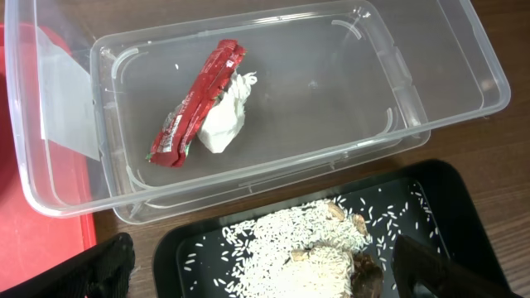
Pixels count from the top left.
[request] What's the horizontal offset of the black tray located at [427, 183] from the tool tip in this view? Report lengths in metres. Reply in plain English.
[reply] The off-center distance of the black tray located at [427, 183] from the gripper centerline is 0.161 m to the right.
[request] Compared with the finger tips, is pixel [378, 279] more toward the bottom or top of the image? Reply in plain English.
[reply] Pixel [378, 279] is nearer the bottom of the image than the finger tips.
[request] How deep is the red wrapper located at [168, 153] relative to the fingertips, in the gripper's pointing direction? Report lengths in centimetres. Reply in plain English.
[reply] Ignoring sideways offset, the red wrapper located at [168, 153] is ahead of the fingertips along the tool axis by 11.7 cm.
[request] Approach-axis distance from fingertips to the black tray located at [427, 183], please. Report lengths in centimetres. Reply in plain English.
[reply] The approach depth from the fingertips to the black tray located at [427, 183] is about 15.4 cm.
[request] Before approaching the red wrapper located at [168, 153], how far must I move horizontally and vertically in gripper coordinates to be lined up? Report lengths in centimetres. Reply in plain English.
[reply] The alignment correction needed for the red wrapper located at [168, 153] in gripper coordinates is 7.4 cm to the left and 2.0 cm down.
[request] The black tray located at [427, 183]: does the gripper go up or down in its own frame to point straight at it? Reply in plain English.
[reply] In the gripper's frame, the vertical direction toward the black tray located at [427, 183] is down.
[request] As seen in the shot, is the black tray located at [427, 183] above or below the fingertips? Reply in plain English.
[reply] In the shot, the black tray located at [427, 183] is above the fingertips.
